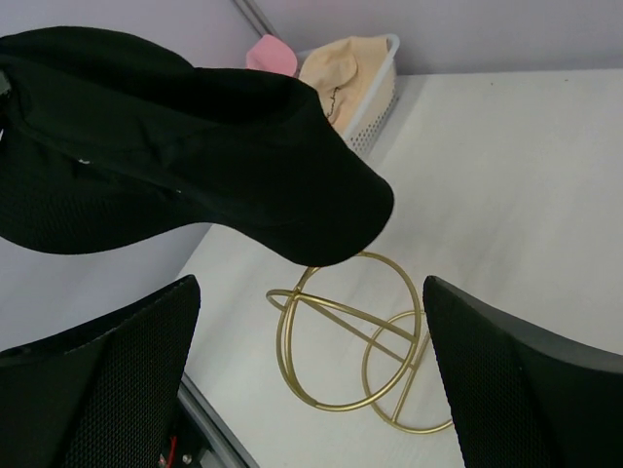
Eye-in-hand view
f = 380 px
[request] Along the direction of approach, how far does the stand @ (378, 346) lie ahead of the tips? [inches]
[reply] 4.8 in
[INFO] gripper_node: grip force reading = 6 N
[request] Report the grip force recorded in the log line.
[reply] 6 N
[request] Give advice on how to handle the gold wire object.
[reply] Grip one of its thin bars gently so that it doesn't bend or tip over.
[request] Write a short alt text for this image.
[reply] Dark fabric item above a gold wire stand
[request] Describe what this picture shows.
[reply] A dark fabric item hangs above a gold wire stand on a white surface, with dark gripper fingers at the lower edges and a white basket holding beige and pink items behind.
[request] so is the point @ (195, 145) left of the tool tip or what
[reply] yes
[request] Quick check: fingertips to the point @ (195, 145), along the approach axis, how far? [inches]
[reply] 3.7 in
